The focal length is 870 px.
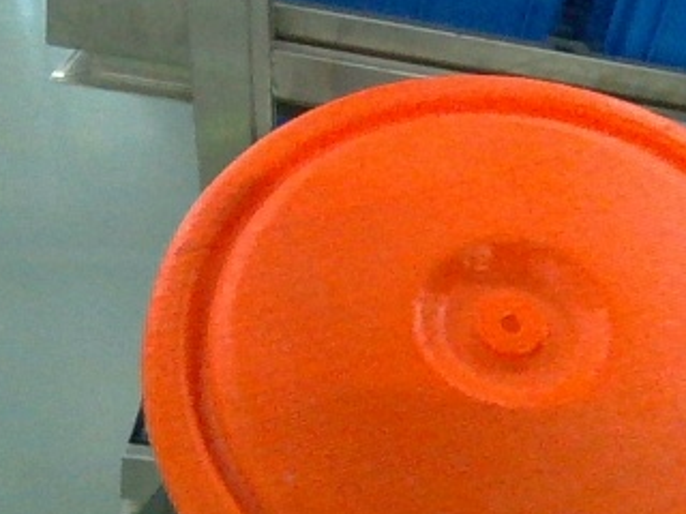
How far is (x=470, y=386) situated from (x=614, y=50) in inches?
31.02

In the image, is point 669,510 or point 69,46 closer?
point 669,510

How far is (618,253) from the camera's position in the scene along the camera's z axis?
0.064m

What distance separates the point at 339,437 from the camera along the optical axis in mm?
61

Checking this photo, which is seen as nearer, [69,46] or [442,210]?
[442,210]

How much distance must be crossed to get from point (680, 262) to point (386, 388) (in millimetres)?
24

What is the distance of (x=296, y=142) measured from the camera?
67 millimetres

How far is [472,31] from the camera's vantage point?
75.7cm

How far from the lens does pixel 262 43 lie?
69.3cm

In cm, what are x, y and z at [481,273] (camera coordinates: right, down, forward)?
(1.0, 0.1, 6.3)

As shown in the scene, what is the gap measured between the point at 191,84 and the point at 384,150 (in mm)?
668

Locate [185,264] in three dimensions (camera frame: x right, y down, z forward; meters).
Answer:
(-0.012, 0.001, 0.065)

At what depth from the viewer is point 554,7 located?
80.8cm

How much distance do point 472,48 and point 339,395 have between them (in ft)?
2.366

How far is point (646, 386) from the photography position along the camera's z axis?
2.44 inches

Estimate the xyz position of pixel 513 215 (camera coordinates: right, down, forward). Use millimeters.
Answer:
(13, -3, 64)

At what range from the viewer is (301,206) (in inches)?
2.57

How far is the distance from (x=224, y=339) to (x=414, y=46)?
712mm

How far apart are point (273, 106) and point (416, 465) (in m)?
0.680

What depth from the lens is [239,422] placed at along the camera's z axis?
62 millimetres
